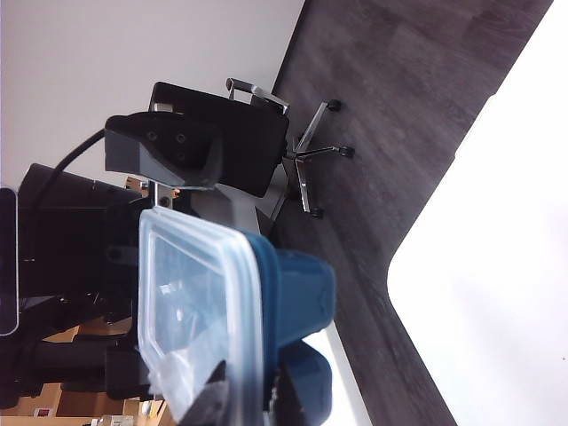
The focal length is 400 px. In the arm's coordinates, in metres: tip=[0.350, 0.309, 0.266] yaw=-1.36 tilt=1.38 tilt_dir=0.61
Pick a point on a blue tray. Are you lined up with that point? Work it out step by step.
Blue tray: at (297, 297)
Going straight down, the gripper lands at: (255, 369)
Offset right in the picture ~ -0.009 m, ignoring height (the point only appears right of the landing spot because of the viewpoint)
Offset up in the picture ~ 0.024 m
Picture right, in the arm's axes = (cos(yaw), sin(yaw)) = (cos(-1.36), sin(-1.36)) = (0.209, -0.978)
Picture up, in the arm's axes = (-sin(yaw), cos(yaw)) = (0.978, 0.209)
Move = offset right * picture right + offset up * picture up = -0.009 * (0.209, -0.978) + 0.024 * (0.978, 0.209) = (0.022, 0.014) m
New position = tip + move = (0.350, 0.309) + (0.022, 0.014) = (0.372, 0.323) m
Distance to move = sqrt(0.022**2 + 0.014**2) = 0.026 m
Lined up (within 0.02 m)? 0.026 >= 0.02, so no
